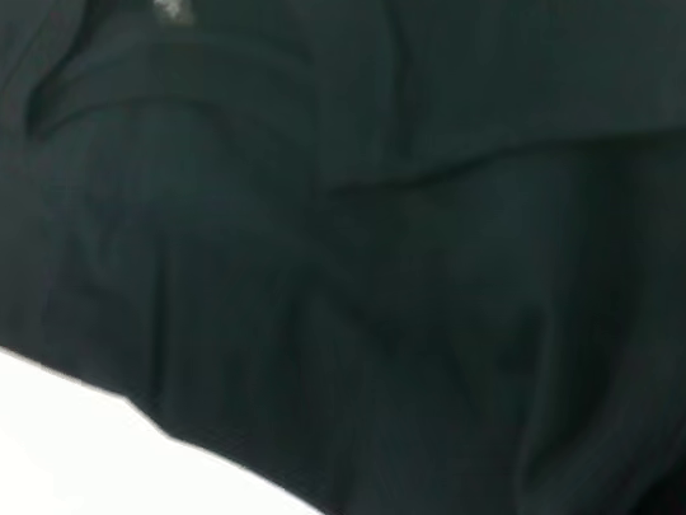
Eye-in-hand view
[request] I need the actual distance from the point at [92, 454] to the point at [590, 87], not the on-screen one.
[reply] 0.217 metres.
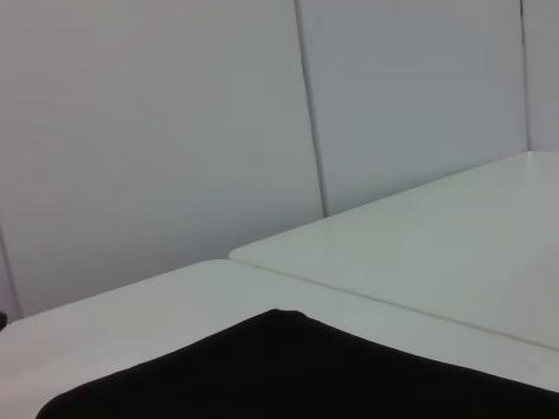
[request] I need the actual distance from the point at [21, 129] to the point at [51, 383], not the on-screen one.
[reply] 0.337 metres.
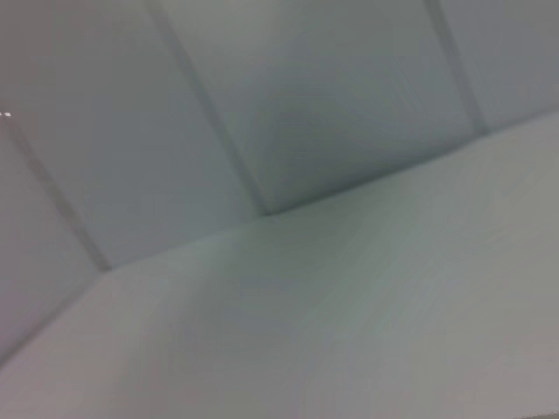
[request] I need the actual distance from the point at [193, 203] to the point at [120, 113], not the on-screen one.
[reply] 0.211 metres.
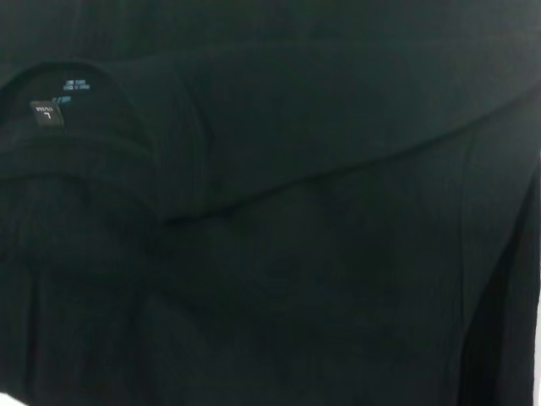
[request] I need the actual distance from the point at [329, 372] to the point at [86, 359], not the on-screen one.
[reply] 0.116 metres.
